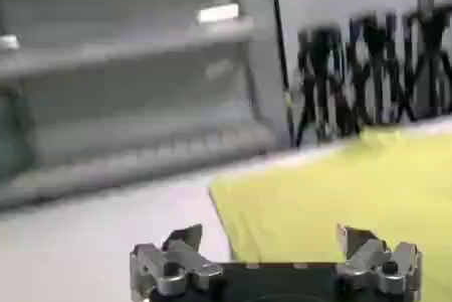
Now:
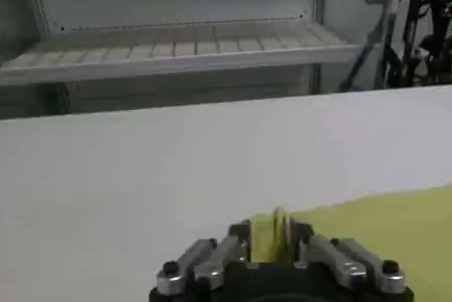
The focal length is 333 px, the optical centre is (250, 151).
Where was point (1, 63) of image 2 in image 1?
[3, 185]
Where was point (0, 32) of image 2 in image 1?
[3, 163]
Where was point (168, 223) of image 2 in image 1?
[95, 247]
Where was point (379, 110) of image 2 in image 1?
[245, 173]
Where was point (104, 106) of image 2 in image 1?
hidden
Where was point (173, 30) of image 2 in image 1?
[140, 142]
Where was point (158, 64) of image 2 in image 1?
[124, 169]
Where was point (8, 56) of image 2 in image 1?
[9, 180]
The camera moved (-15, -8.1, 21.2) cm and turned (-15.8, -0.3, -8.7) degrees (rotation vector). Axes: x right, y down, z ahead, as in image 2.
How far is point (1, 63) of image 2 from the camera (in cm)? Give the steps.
Same point in image 1: (3, 185)
Lens distortion: small
With the camera's turn undone = (3, 185) rotated by (15.8, 0.3, 8.7) degrees = (4, 54)
Disparity in y = 54 − 63 = -9 px, too small to triangulate
Depth by eye ≈ 81.6 cm
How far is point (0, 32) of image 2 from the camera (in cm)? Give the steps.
Same point in image 1: (3, 163)
Lens distortion: small
With the camera's turn undone = (3, 163) rotated by (15.8, 0.3, 8.7) degrees = (3, 30)
Disparity in x = 3 − 0 = 3 px, too small to triangulate
Depth by eye ≈ 85.5 cm
